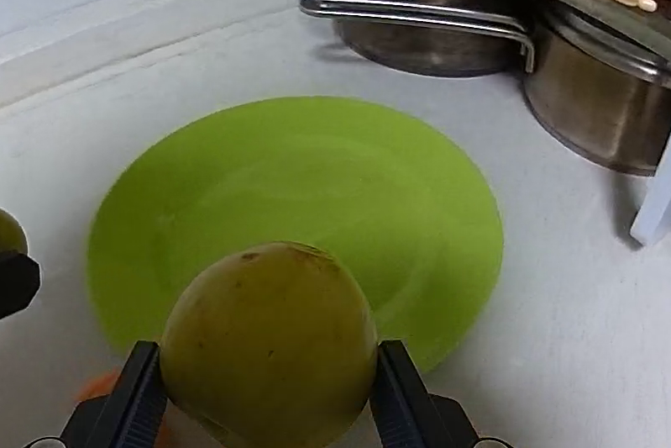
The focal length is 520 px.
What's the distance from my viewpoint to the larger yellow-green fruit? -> roughly 98mm
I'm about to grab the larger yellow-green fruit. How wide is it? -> roughly 46mm
